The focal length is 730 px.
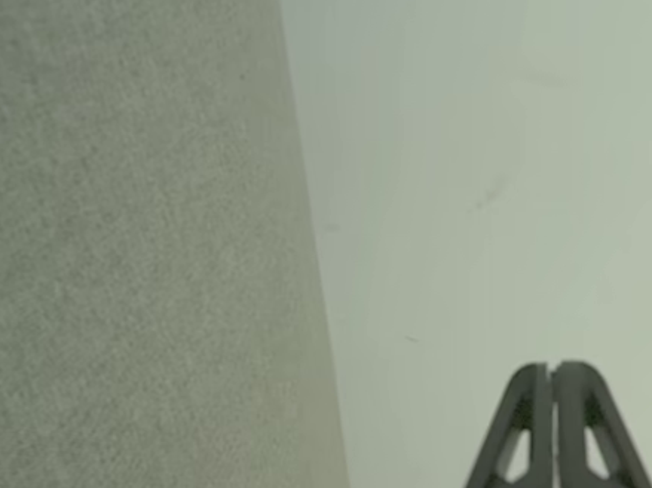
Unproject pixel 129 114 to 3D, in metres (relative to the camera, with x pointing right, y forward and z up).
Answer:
(-0.053, 0.228, 0.036)

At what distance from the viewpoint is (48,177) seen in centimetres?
19.5

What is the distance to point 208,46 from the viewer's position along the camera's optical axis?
27.5 centimetres

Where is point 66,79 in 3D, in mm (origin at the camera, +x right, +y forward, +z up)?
(-60, 200, 39)

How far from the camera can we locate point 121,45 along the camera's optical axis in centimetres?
22.2

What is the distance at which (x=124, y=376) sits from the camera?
0.740 feet

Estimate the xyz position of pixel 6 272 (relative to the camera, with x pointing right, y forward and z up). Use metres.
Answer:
(-0.067, 0.182, -0.006)

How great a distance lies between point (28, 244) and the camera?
18.9 centimetres

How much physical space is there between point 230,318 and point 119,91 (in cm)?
10.0

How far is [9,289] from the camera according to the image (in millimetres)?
183

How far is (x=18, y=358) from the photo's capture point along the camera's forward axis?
0.611ft

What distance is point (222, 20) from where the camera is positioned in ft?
0.937

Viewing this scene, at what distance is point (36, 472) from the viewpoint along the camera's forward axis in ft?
0.632
